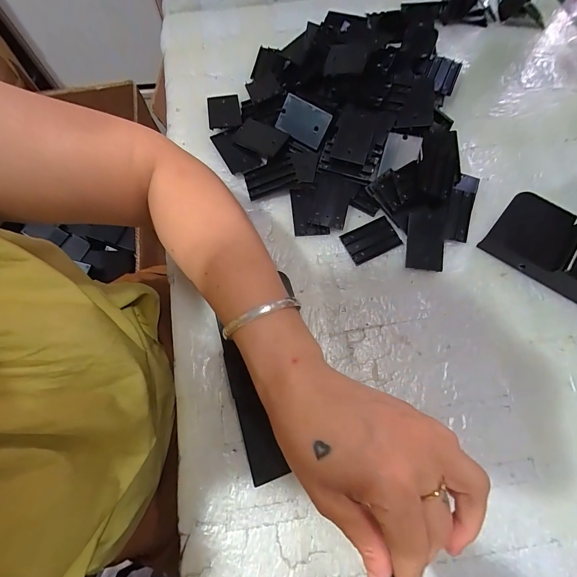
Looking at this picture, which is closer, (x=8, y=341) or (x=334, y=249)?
(x=8, y=341)

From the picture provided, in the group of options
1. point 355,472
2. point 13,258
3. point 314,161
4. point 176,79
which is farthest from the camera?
point 176,79

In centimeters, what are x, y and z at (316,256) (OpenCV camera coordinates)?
(2.8, -3.2, 32.6)

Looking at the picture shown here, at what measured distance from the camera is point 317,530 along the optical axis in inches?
9.86

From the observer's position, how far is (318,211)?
33.0 cm

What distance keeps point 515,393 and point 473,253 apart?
13.5 cm

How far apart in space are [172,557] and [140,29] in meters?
1.539

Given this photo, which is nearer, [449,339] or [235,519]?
[235,519]

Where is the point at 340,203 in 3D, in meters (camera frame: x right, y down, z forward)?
(0.053, -0.087, 0.332)

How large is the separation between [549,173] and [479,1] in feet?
0.877

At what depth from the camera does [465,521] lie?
16.7cm

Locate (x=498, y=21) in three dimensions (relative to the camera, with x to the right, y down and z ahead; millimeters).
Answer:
(280, -356, 431)

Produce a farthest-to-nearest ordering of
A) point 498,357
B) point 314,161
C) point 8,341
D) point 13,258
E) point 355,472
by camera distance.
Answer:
point 314,161 > point 498,357 > point 13,258 > point 8,341 > point 355,472

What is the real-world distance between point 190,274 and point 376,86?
0.913 ft

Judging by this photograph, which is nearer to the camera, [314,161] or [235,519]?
[235,519]

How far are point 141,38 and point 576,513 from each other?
1.634 meters

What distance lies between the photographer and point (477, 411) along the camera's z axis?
27.8cm

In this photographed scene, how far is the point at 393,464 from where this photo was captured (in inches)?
5.65

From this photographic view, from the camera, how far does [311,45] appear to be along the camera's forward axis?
1.257 feet

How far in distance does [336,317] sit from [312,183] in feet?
0.468

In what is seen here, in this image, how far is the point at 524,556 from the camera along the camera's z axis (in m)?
0.244

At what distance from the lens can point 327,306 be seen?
1.008ft

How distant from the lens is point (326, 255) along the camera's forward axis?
12.82 inches
